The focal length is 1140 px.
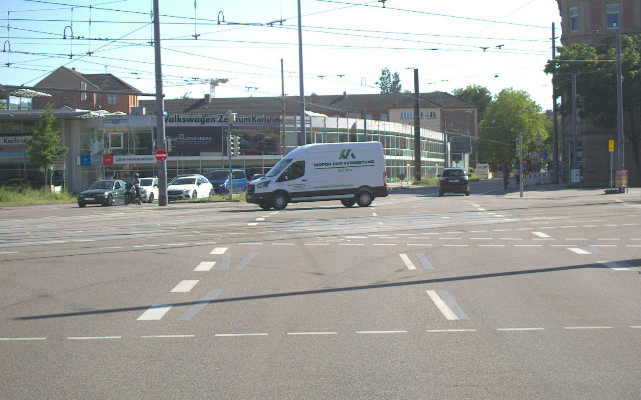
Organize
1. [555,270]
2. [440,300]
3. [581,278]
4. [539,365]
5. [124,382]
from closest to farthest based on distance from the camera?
[124,382] < [539,365] < [440,300] < [581,278] < [555,270]

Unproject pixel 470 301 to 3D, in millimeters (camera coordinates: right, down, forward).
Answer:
(1887, 1295, 14172)

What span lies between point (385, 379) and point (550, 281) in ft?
27.3

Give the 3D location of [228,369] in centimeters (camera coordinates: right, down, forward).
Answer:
(-72, 139, 925)

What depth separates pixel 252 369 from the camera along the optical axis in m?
9.26

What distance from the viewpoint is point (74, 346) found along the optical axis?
10460 millimetres

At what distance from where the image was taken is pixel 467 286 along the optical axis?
1585 cm

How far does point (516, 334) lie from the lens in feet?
36.8

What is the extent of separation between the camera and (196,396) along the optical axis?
8.09 metres

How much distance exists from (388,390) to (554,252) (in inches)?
545

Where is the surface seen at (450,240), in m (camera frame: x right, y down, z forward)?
(2.80, 0.93, 24.20)

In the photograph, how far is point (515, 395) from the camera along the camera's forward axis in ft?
26.4

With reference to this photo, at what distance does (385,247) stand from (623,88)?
59.3 m

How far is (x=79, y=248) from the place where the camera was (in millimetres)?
22960

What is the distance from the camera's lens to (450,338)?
10.9 m

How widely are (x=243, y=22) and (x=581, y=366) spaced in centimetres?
2212

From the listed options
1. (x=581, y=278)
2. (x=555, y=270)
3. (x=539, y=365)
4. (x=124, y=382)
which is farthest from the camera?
(x=555, y=270)

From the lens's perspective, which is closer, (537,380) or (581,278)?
(537,380)

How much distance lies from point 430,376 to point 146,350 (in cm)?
289

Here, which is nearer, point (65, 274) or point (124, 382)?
point (124, 382)

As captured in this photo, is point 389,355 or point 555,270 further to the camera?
point 555,270

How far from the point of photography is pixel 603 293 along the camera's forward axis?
15.0m

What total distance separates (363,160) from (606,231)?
852 inches
